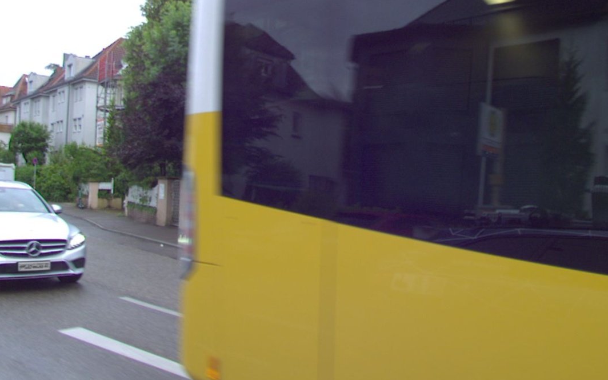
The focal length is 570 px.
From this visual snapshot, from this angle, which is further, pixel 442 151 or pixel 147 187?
pixel 147 187

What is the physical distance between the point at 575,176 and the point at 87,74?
2050 inches

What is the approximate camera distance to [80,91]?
5084 cm

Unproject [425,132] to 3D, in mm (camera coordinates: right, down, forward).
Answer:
(501, -232, 2384)

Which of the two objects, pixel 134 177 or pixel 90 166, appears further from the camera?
pixel 90 166

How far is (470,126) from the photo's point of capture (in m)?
2.39

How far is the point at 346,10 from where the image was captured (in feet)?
8.00

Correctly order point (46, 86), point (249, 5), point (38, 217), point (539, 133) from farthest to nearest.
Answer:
point (46, 86), point (38, 217), point (249, 5), point (539, 133)

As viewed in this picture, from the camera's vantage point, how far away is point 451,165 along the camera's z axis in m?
2.40

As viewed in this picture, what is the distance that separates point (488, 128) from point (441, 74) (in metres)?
0.34

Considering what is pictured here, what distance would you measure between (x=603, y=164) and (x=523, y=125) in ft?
0.98

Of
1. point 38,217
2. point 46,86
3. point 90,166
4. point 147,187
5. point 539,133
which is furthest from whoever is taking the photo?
point 46,86

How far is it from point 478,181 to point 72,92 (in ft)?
180

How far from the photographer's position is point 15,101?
67.3 m

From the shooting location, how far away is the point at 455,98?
7.76 feet

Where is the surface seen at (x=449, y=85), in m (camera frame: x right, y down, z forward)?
(0.60, -0.42, 2.37)

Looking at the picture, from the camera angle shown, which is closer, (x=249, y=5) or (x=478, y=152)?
(x=478, y=152)

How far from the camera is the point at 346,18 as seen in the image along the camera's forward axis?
8.27 feet

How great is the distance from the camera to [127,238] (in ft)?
49.6

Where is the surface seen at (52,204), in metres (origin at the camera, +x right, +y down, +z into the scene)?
(-4.12, 0.23, 9.15)

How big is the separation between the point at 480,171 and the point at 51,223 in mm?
6872

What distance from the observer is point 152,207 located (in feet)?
70.6

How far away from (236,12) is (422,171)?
1301 mm
